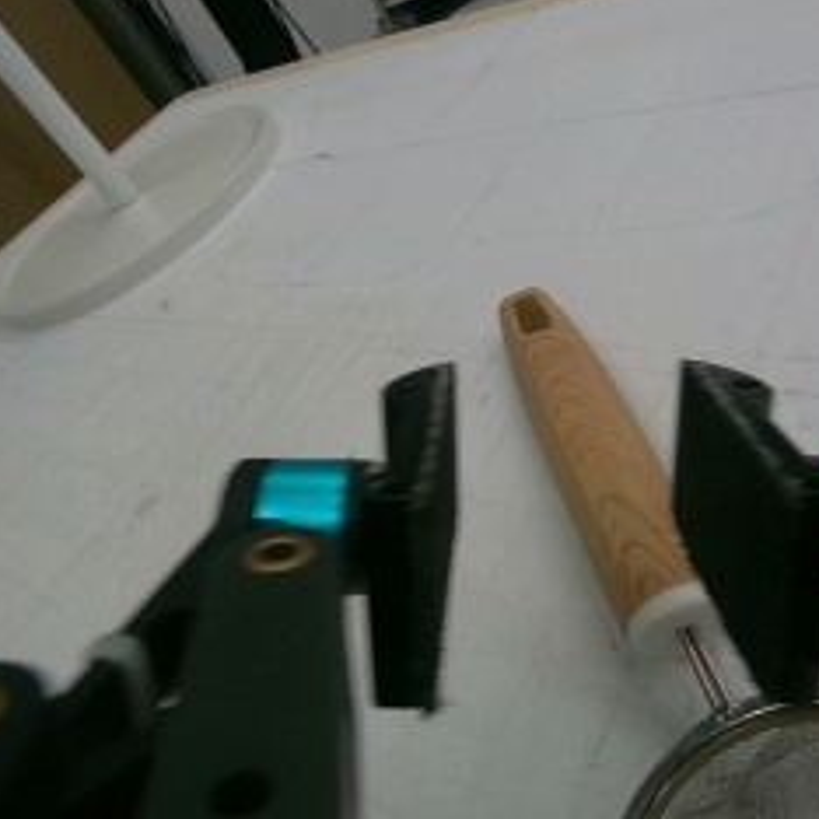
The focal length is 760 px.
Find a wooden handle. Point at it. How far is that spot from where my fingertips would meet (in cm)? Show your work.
Where the fingertips would meet: at (549, 456), depth ≈ 11.2 cm
Wooden handle: at (596, 442), depth ≈ 16.8 cm
Ahead = object depth - fingertip depth = 16.8 - 11.2 = 5.6 cm
Right of the fingertips ≈ 1.5 cm
Down from the fingertips ≈ 0.1 cm
Straight-line distance = √(ahead² + right² + down²) = √(5.6² + 1.5² + 0.1²) = 5.8 cm
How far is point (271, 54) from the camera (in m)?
1.474
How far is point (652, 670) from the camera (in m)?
0.148
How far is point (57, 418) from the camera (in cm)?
33.6
